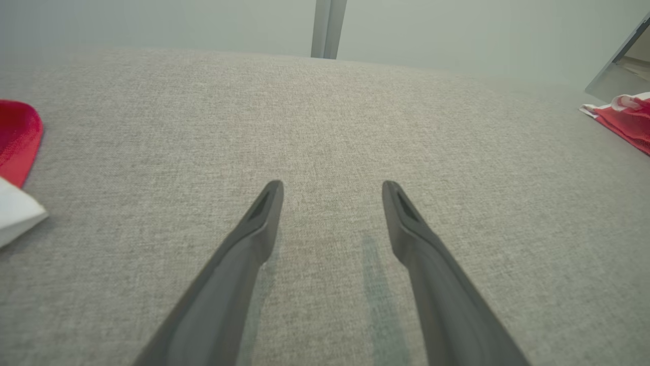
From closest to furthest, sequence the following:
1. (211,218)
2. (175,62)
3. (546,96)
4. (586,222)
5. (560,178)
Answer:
(211,218)
(586,222)
(560,178)
(175,62)
(546,96)

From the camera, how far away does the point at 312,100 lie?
0.206 metres

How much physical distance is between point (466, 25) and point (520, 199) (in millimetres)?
676

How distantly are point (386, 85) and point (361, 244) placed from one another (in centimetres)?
18.4

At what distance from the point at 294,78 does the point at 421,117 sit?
119 millimetres

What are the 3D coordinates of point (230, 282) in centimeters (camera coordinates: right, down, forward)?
(-2.6, 2.9, 6.7)

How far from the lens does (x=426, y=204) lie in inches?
5.71

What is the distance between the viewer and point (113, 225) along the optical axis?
0.106 m

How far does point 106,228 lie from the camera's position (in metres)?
0.105

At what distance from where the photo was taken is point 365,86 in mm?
241

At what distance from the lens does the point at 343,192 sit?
5.56 inches

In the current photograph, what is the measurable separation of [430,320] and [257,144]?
130mm

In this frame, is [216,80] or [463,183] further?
[216,80]

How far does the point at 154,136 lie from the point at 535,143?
303 millimetres

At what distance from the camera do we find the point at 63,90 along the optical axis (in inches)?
6.59

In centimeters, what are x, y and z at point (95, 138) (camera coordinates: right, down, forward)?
(-13.3, -2.2, 13.9)

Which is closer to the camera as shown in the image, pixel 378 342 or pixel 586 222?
pixel 378 342

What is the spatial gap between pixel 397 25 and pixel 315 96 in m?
0.527

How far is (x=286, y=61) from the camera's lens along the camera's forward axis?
0.255m

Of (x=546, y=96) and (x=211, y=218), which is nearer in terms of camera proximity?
(x=211, y=218)

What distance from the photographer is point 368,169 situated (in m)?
0.158

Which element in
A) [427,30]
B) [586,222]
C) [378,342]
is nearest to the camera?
[378,342]

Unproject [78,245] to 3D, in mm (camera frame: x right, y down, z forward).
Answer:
(-101, 29, 98)
